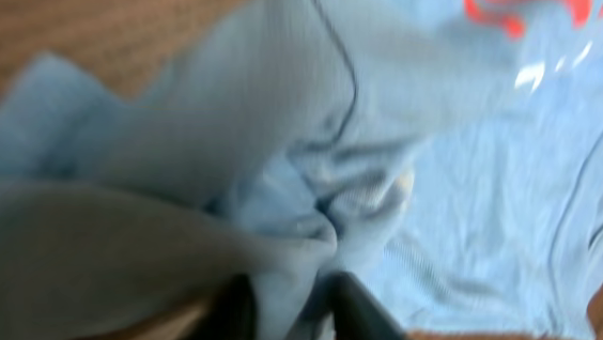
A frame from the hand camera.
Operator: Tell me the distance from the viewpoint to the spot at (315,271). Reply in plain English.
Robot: From where the picture was taken, the spot at (315,271) is about 11.9 cm away.
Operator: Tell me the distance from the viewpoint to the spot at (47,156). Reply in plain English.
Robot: From where the picture was taken, the spot at (47,156) is about 9.6 cm away.
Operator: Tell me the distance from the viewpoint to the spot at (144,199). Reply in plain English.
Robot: From where the picture was taken, the spot at (144,199) is about 10.4 cm away.
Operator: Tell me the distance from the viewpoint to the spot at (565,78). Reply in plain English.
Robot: From where the picture was taken, the spot at (565,78) is about 17.0 cm away.
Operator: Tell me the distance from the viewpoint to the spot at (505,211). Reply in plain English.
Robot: From where the picture was taken, the spot at (505,211) is about 15.8 cm away.
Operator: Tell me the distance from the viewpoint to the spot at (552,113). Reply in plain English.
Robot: From where the picture was taken, the spot at (552,113) is about 16.7 cm away.
